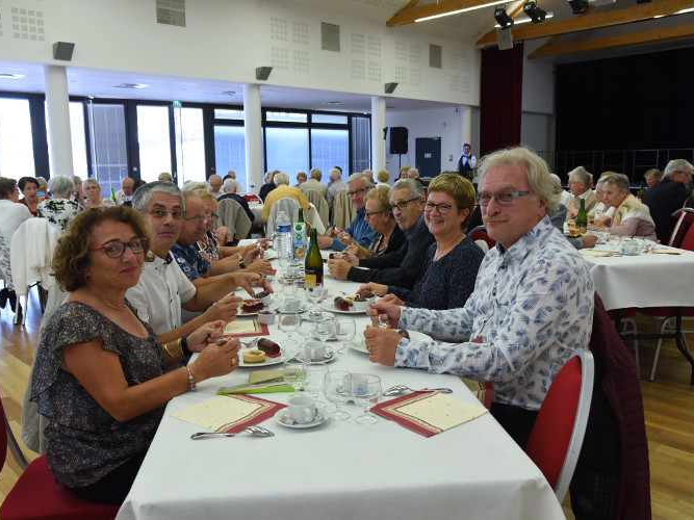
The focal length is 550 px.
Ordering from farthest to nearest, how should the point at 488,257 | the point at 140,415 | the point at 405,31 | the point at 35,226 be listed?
the point at 405,31, the point at 35,226, the point at 488,257, the point at 140,415

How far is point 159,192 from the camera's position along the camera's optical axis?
8.56ft

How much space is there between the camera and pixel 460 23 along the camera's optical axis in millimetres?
13400

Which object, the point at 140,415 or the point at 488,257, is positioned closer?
the point at 140,415

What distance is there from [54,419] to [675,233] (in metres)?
5.28

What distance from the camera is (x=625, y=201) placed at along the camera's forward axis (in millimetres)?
5607

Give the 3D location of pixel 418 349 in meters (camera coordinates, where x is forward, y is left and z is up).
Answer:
(1.73, -0.22, -0.28)

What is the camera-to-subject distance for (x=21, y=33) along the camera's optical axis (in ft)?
24.1

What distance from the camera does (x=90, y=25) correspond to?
8.01 m

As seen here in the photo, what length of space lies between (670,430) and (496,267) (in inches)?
77.5

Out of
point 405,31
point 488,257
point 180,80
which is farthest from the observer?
point 405,31

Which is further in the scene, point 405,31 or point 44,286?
point 405,31

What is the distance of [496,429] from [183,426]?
775mm

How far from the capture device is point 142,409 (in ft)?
5.06

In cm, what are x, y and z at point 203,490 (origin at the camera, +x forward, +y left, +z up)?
(108, 29, -46)

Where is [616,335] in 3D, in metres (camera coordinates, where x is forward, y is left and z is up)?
(1.61, -0.78, -0.22)

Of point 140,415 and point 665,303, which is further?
point 665,303

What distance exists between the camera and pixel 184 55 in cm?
909

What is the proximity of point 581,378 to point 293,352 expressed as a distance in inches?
33.5

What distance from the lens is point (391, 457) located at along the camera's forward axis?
1208 mm

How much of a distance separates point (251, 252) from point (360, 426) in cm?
260

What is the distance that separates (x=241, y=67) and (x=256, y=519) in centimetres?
980

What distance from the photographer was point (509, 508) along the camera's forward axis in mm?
1120
